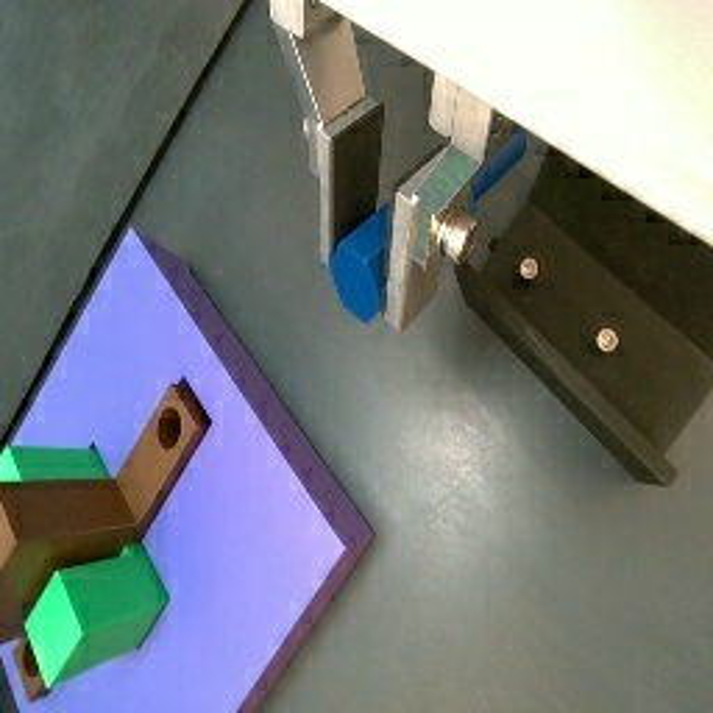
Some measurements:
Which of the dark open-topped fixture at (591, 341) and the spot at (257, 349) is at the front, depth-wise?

The dark open-topped fixture at (591, 341).

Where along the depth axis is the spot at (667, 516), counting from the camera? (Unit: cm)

22.1 centimetres.

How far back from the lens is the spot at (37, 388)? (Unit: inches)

16.3 inches.

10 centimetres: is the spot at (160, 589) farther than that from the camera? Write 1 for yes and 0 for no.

1

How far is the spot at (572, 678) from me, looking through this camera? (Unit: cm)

22.7 centimetres.

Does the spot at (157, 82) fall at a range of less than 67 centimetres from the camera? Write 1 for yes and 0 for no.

1

